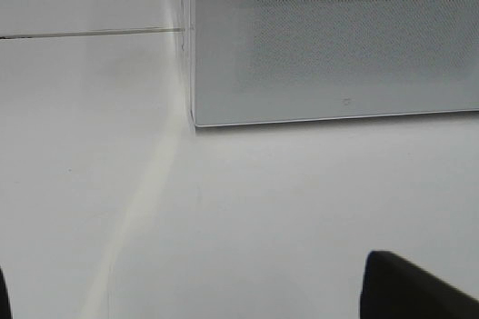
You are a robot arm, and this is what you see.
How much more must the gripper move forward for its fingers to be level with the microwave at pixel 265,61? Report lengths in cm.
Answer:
Close to 39 centimeters.
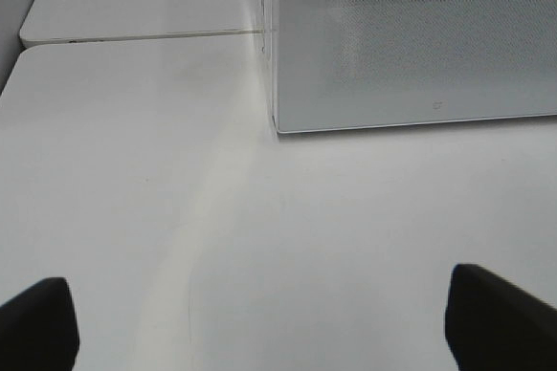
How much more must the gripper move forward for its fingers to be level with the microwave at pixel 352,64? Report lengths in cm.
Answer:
Close to 38 centimeters.
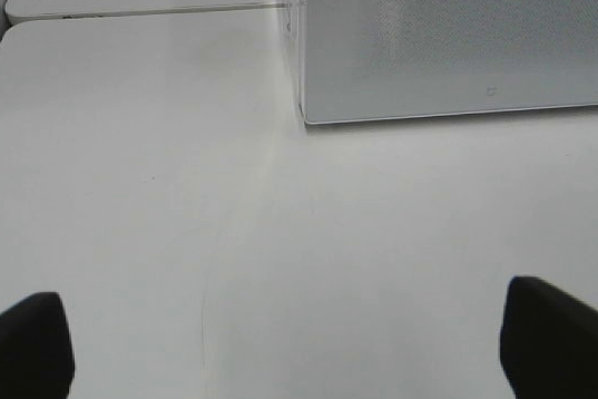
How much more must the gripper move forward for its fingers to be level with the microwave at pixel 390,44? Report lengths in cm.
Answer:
Close to 38 centimeters.
